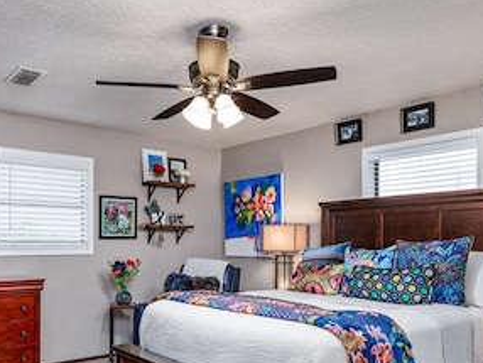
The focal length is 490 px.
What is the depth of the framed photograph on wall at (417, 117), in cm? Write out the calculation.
Endpoints: (400, 117), (435, 117)
Actual size ≈ 29.9 cm
Apparent size = 435 - 400 = 35 px
Distance from the camera = focal length * actual size / apparent size = 490 * 29.9 / 35 = 418.6 cm
